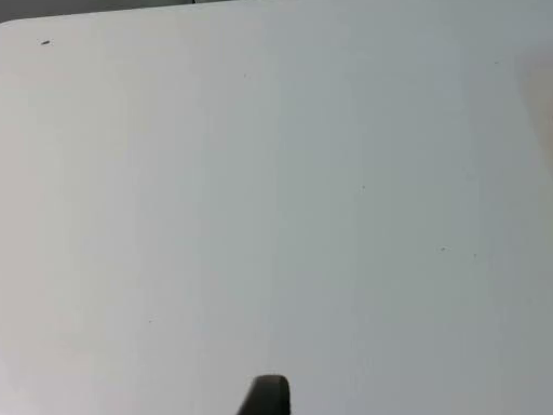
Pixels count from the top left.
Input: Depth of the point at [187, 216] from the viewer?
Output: Around 54.1 cm.
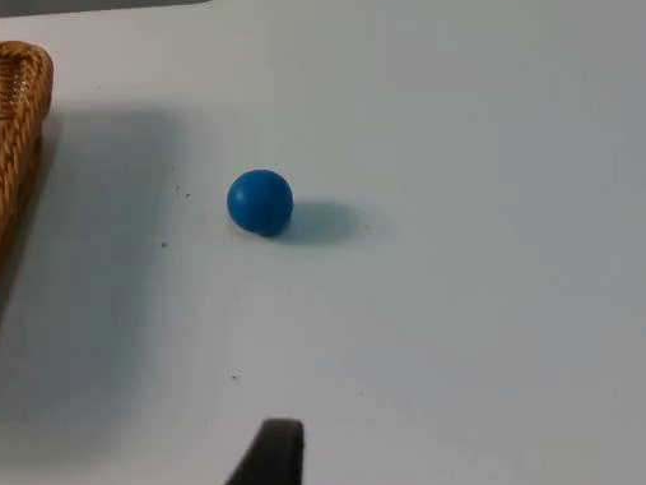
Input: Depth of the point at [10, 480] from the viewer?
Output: Around 41.5 cm.
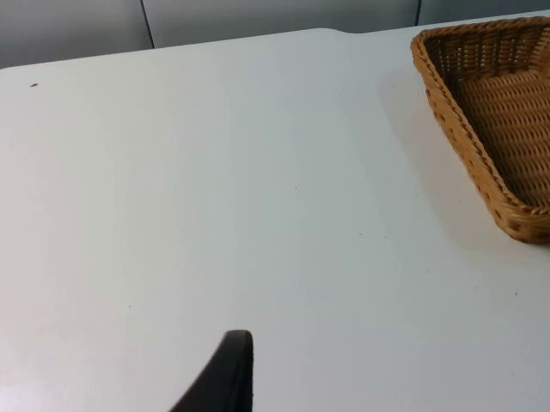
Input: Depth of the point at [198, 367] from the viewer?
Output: Around 42.2 cm.
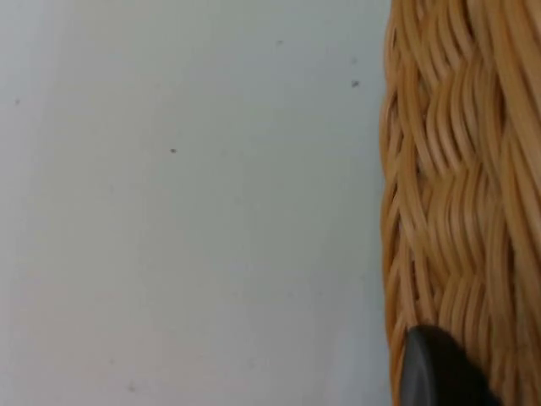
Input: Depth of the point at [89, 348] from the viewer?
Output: Around 17.2 cm.
